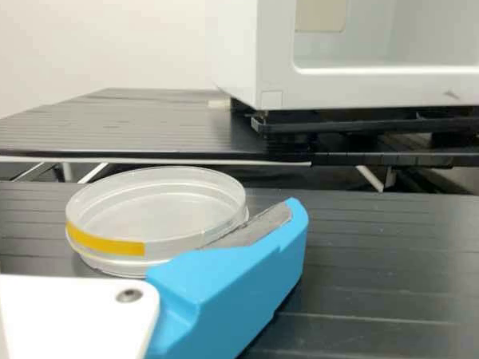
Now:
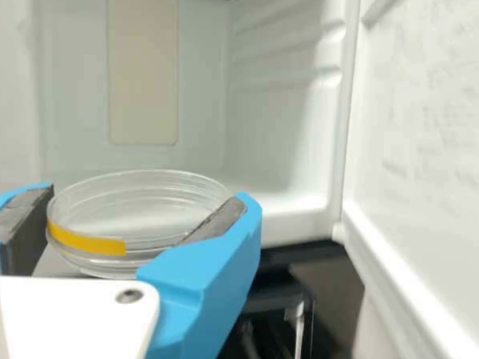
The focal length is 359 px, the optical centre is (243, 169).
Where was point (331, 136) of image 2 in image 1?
out of view
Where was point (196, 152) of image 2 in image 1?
[367, 22]
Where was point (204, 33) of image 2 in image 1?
out of view
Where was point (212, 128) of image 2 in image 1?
out of view
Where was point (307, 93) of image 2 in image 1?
out of view
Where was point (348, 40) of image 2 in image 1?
out of view
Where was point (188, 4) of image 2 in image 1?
out of view
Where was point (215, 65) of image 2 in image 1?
out of view
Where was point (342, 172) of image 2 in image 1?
out of view
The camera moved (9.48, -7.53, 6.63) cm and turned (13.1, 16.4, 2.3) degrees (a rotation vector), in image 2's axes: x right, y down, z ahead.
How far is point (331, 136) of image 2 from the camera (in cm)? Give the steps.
Same point in image 1: out of view, so can't triangulate
Depth ≈ 36.1 cm
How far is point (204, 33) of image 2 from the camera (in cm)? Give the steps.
Same point in image 1: out of view, so can't triangulate
Depth ≈ 56.6 cm
